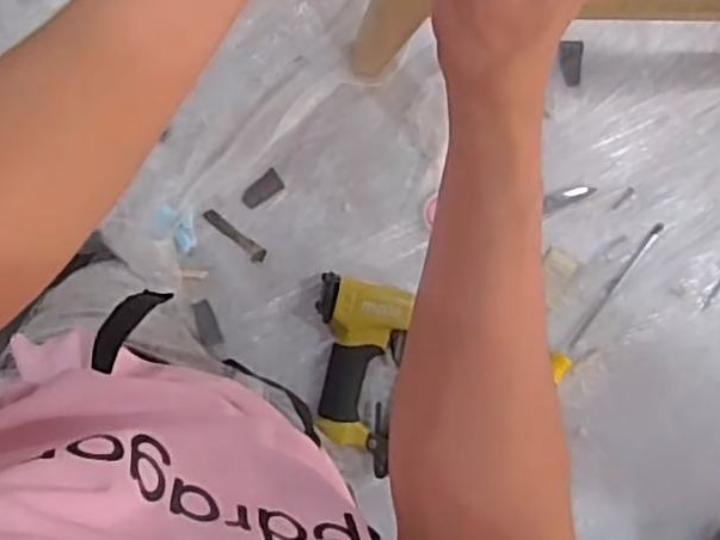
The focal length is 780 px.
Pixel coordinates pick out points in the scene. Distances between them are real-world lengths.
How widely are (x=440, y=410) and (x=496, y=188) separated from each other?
0.335ft

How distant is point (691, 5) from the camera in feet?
1.897

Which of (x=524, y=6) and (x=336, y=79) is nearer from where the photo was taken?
(x=524, y=6)

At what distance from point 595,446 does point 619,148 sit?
12.71 inches

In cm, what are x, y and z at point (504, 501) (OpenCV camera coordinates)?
(6.5, 10.4, 35.0)

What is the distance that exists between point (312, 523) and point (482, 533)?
0.079m

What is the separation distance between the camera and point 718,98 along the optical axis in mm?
844

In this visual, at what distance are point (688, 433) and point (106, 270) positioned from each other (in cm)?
64.4

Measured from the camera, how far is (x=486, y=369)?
345mm

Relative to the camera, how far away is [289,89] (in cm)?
79.2

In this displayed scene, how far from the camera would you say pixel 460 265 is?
342mm

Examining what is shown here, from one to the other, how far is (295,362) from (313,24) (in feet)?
1.139

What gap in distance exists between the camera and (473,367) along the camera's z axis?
34.6 cm

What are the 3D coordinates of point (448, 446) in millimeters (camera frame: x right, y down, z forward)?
(40, 79, 350)

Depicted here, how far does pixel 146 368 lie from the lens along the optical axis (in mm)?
531

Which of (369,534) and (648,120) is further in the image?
(648,120)

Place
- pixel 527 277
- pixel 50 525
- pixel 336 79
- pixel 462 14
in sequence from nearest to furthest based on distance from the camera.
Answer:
pixel 50 525
pixel 462 14
pixel 527 277
pixel 336 79

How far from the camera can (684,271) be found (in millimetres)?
848

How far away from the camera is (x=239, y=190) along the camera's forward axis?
2.617 ft

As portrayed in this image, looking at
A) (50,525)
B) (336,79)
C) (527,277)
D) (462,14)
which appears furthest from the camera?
(336,79)

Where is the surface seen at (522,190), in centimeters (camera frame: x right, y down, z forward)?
(6.9, -3.4, 32.9)

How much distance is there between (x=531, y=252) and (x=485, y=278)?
0.023 m

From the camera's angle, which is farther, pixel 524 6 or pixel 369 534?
pixel 369 534
